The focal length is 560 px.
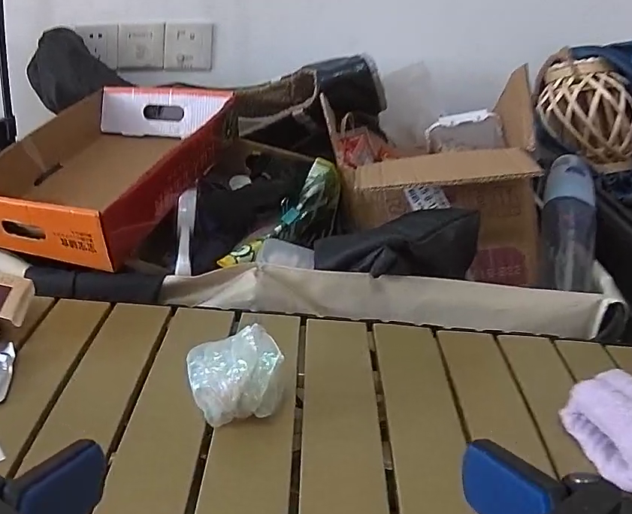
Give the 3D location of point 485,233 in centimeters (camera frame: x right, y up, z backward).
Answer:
(19.9, 3.0, -64.1)

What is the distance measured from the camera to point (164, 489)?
0.305 meters

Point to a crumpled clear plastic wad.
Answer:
(237, 374)

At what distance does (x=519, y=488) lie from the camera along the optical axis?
0.104 meters

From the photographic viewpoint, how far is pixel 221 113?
69.8 centimetres

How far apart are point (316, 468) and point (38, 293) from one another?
0.381 m

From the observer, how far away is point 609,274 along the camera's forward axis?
608 mm

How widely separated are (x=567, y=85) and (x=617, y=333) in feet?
1.608

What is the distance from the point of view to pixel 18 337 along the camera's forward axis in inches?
17.13

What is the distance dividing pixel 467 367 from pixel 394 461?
0.135m

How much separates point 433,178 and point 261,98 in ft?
1.346

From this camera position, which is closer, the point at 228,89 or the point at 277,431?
the point at 277,431

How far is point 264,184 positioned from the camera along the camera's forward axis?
0.613 metres

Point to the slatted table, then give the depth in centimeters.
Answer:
[349,512], 30.3 centimeters

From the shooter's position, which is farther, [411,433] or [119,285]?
[119,285]

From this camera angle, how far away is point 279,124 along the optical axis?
32.87 inches

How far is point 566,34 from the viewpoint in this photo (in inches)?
35.94

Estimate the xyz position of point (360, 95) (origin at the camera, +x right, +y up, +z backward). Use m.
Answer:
(0.067, 0.240, -0.813)

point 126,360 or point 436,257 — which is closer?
point 126,360
